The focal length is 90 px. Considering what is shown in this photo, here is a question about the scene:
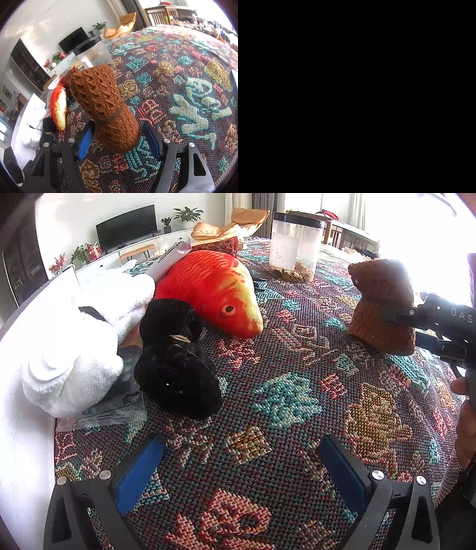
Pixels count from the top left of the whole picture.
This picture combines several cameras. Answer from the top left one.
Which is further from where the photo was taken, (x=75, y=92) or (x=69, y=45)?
(x=69, y=45)

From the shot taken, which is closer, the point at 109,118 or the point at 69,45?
the point at 109,118

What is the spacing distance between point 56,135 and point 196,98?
34.3 centimetres

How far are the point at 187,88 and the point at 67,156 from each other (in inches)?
7.72

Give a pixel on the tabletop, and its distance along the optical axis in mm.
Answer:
(185, 92), 132 mm

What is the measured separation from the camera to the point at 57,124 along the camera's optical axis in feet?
0.638

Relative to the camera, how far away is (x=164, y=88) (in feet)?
0.513

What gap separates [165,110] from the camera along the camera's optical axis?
0.134m

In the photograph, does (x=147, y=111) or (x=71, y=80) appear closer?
(x=71, y=80)

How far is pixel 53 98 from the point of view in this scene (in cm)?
22.3

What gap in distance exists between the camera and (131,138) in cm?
10.4

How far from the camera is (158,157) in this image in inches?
2.38

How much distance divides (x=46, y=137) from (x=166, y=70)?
354mm

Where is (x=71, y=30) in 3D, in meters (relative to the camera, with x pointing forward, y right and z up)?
(1.923, -1.381, 2.023)

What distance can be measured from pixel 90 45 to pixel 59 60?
2.997 metres

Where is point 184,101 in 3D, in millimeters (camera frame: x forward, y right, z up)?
(123, 112, -5)

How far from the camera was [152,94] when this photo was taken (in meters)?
0.163

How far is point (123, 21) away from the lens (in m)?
1.666
